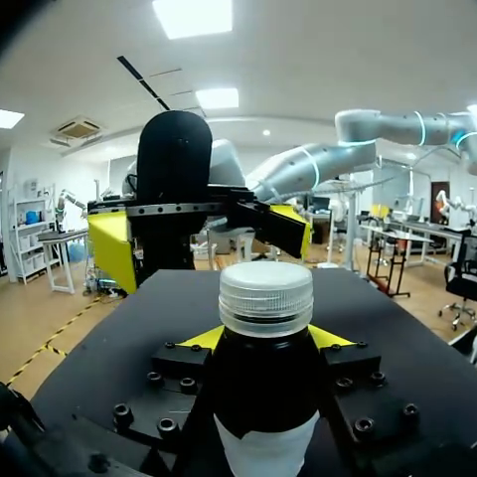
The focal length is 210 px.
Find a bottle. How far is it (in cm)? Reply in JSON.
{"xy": [266, 353], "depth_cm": 8.4}
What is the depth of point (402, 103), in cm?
186.6
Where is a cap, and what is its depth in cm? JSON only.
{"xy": [266, 297], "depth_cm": 8.2}
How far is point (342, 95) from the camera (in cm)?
207.7
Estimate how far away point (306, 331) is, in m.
0.09
